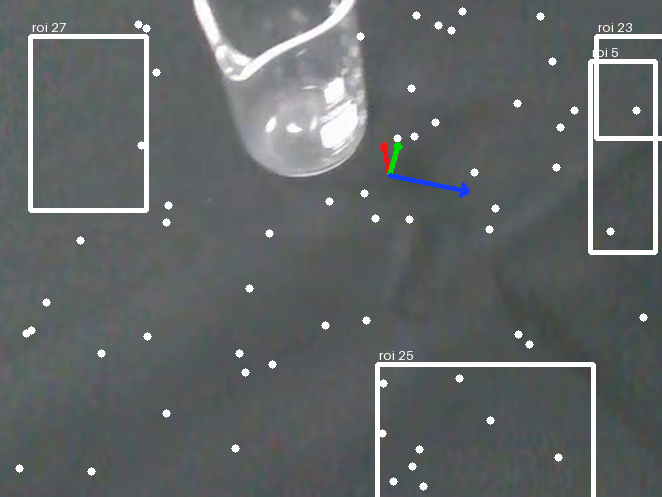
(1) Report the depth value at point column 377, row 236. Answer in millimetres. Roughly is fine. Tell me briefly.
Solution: Somewhere near 360 mm.
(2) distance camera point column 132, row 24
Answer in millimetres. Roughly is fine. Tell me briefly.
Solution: Roughly 423 mm from the viewpoint.
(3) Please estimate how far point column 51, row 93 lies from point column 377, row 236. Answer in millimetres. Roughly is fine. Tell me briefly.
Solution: ~152 mm
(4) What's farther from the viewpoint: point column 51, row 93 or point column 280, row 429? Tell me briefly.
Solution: Probably point column 51, row 93.
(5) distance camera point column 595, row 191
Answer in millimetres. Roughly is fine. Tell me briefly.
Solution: 365 mm, roughly.
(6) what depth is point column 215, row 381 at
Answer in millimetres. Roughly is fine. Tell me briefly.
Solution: Estimated at 335 mm.
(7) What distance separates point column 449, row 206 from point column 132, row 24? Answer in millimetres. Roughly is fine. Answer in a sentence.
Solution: My estimate is 164 mm.
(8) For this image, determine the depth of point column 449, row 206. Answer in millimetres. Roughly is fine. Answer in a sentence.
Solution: That's 366 mm.
